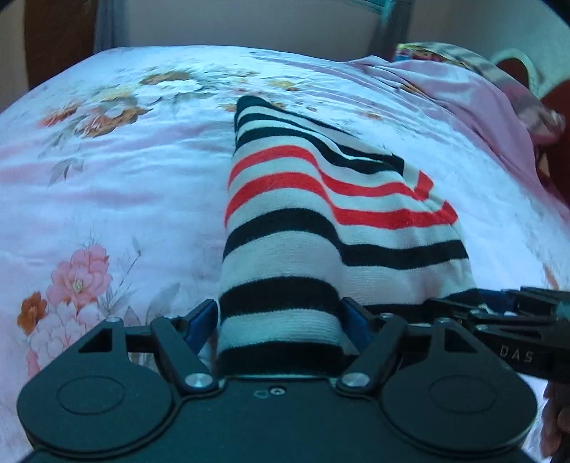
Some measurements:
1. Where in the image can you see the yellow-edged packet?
I can't find the yellow-edged packet in this picture.
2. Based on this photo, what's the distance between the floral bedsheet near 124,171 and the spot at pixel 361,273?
24.6 centimetres
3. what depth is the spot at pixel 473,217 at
30.0 centimetres
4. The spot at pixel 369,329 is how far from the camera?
10.0 centimetres
